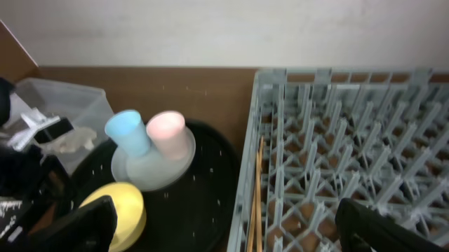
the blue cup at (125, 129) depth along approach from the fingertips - 36.9 cm
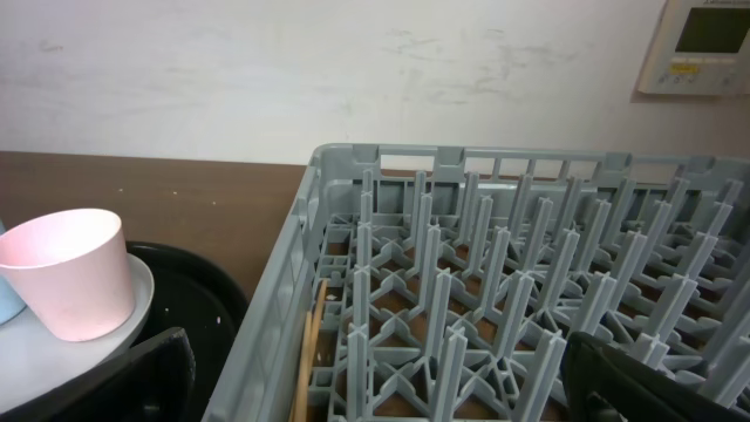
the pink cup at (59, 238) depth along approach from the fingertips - 18.9 cm
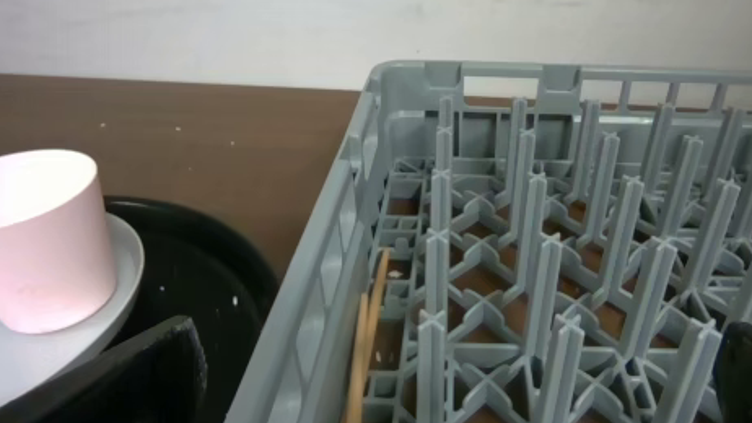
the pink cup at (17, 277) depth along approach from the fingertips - 14.1 cm
